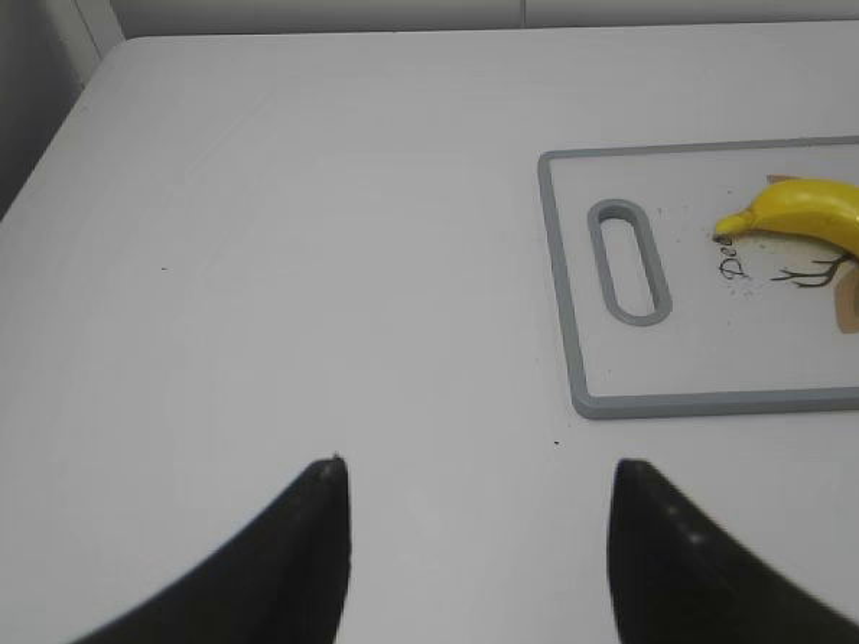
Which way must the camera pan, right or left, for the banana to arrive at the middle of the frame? Right
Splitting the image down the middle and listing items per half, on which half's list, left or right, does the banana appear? Right
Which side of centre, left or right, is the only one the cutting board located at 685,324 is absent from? Left
